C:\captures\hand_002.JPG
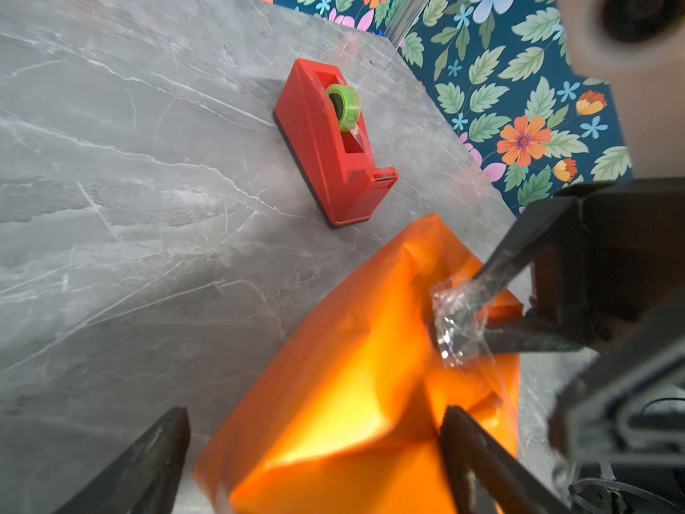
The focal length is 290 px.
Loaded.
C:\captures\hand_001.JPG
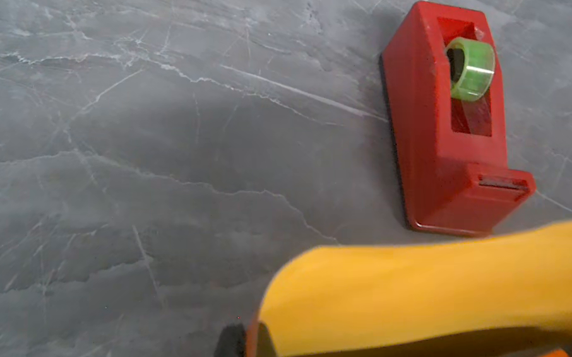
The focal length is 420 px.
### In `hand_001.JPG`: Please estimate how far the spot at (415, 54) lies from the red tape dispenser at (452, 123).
Roughly 59mm.

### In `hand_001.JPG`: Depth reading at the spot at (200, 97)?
Roughly 318mm.

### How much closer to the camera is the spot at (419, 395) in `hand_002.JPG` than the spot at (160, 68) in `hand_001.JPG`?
220mm.

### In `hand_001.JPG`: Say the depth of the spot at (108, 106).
Roughly 297mm.

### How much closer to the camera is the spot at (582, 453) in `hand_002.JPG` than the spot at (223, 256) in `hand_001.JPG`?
198mm.

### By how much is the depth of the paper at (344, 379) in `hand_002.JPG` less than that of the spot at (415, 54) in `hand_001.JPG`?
232mm.

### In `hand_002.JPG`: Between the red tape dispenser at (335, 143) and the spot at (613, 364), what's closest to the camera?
The spot at (613, 364).

